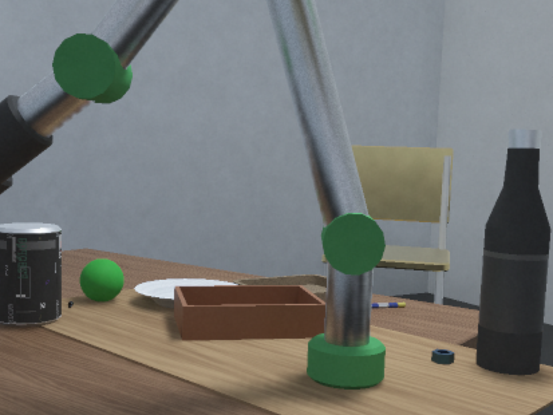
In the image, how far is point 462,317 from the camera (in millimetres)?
918

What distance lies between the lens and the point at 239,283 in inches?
39.17

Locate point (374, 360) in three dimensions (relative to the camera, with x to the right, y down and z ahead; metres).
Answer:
(0.085, 0.133, 0.607)

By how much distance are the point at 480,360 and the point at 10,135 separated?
48.3 centimetres

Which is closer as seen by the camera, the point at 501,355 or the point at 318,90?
the point at 318,90

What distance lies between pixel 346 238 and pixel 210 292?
30.6 centimetres

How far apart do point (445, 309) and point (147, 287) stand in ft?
1.336

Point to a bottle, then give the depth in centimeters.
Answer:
(514,265), 66.0 centimeters

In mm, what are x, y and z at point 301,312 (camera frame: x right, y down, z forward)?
(28, 116, 769)

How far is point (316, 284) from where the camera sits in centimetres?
108.3

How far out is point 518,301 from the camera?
661 millimetres

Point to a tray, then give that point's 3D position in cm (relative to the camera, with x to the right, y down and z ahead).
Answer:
(247, 316), at (-3.1, 11.8, 75.6)

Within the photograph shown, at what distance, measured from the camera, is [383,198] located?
2789 millimetres

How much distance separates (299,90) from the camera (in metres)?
0.604

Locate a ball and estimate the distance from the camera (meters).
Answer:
[102,280], 0.894 meters

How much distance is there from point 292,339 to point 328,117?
0.909ft

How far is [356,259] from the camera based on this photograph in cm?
59.9

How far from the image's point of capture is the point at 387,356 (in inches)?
28.04
